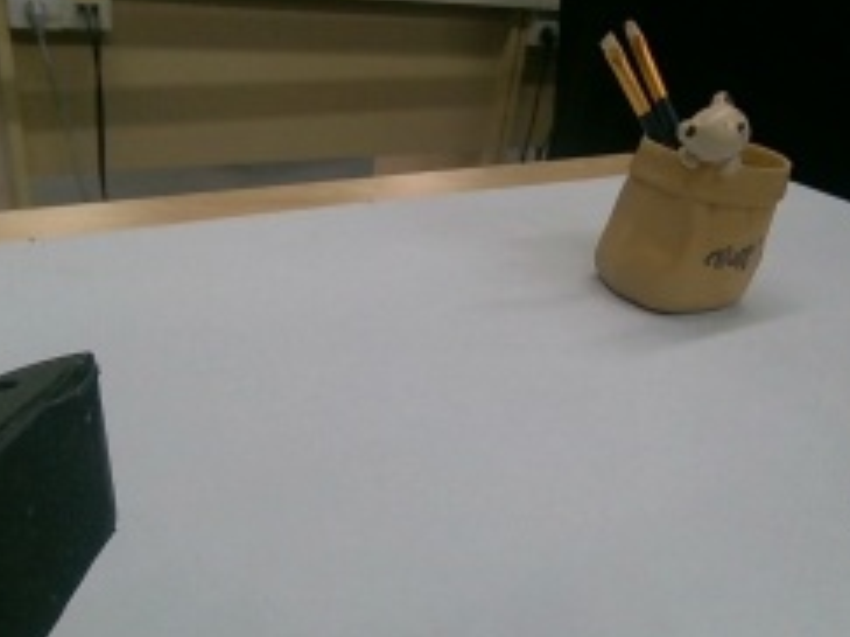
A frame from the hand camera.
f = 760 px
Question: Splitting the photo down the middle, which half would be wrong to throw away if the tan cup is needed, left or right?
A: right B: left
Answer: A

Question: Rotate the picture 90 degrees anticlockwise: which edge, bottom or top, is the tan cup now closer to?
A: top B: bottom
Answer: A

